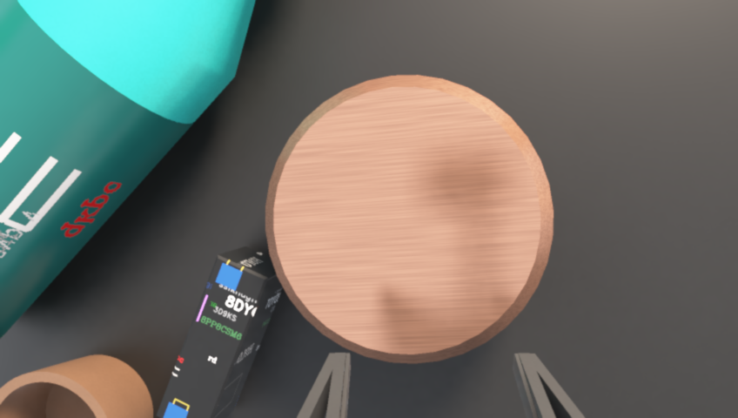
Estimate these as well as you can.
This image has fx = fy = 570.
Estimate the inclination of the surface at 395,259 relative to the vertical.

90°

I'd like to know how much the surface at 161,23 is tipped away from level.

46°

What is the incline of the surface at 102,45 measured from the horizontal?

30°

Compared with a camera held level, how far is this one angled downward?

80°

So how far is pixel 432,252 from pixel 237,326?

0.069 metres

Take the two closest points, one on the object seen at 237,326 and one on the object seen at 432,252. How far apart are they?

0.005 metres

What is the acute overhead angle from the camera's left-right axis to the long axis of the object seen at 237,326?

68°

